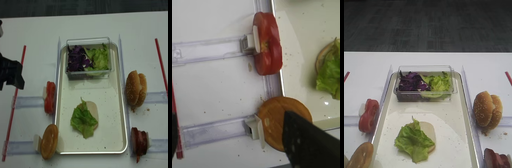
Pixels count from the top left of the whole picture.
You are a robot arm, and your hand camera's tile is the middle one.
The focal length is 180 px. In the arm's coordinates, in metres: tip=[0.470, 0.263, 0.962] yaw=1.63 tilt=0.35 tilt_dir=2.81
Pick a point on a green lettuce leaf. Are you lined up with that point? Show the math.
Green lettuce leaf: pixel (334, 73)
Where the gripper would land: (212, 91)
Error right in the picture: about 0.190 m
Error up in the picture: about 0.029 m
Picture right, in the arm's axes = (cos(yaw), sin(yaw)) = (cos(1.63), sin(1.63)) = (-0.059, 0.998)
Picture up, in the arm's axes = (-sin(yaw), cos(yaw)) = (-0.998, -0.059)
Move = error right * picture right + error up * picture up = 0.190 * (-0.059, 0.998) + 0.029 * (-0.998, -0.059) = (-0.040, 0.188) m
Goal = tip + move = (0.470, 0.263) + (-0.040, 0.188) = (0.430, 0.451) m
Distance to move = sqrt((-0.040)^2 + 0.188^2) = 0.192 m
Lined up (within 0.02 m)? 0.192 >= 0.02, so no
